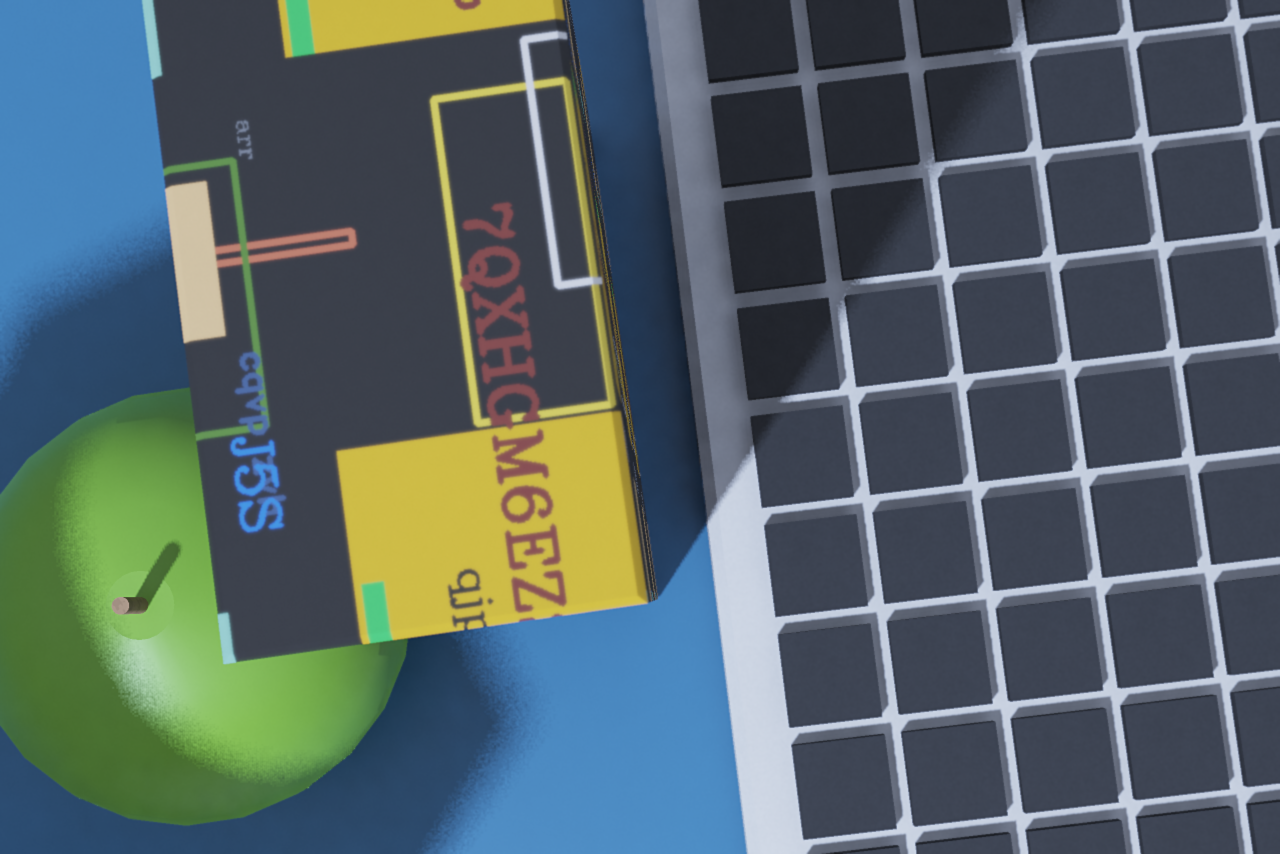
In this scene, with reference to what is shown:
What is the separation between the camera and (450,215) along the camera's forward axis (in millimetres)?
176

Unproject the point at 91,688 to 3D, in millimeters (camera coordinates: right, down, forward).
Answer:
(-81, 39, 285)

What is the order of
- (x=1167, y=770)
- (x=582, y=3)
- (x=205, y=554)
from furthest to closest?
(x=582, y=3), (x=1167, y=770), (x=205, y=554)

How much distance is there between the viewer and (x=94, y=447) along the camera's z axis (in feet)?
0.97

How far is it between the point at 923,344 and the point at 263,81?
0.18 metres

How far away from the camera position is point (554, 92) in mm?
177

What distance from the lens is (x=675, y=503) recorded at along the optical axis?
349 mm

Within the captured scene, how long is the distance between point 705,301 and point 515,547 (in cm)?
17.0

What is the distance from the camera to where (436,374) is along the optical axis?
0.17 meters

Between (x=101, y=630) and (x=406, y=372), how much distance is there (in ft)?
0.42

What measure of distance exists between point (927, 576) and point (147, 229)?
0.510 ft

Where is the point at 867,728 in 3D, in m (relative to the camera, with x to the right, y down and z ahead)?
(0.039, 0.052, 0.332)

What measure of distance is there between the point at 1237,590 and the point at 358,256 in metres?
0.20

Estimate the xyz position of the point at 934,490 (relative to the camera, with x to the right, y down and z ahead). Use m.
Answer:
(0.051, 0.011, 0.335)

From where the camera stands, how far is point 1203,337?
0.33 m

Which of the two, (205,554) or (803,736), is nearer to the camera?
(205,554)

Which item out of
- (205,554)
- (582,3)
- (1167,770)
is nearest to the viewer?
(205,554)

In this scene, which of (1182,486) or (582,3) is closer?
(1182,486)

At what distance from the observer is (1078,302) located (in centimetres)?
33.5

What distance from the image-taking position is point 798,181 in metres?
0.34

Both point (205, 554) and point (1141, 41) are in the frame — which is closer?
point (205, 554)

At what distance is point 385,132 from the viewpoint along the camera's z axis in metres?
0.18

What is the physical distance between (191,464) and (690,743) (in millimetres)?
107
